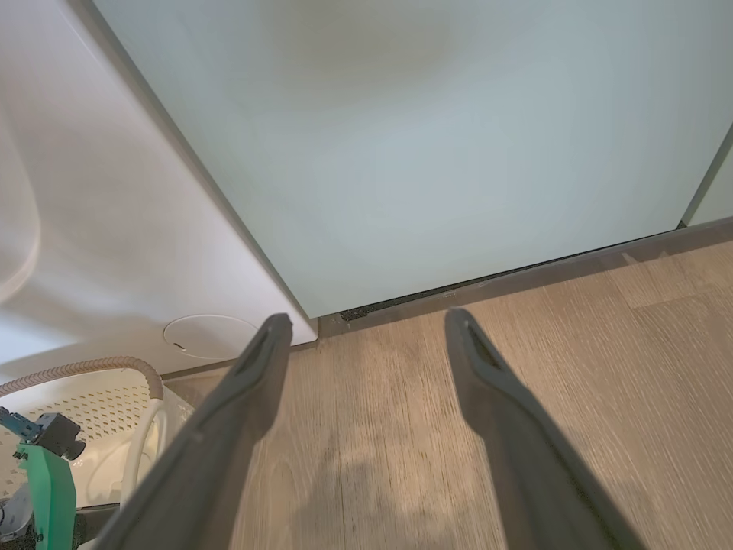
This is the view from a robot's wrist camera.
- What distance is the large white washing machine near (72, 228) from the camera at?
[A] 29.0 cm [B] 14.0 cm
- [A]
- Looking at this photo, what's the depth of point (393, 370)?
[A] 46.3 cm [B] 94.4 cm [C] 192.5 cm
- [A]
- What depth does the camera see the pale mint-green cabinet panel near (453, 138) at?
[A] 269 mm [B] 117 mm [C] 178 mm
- [A]
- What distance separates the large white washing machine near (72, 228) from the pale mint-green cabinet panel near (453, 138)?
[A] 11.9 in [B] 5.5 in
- [A]
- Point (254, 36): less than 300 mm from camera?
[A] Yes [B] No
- [A]
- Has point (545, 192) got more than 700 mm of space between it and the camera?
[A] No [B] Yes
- [A]
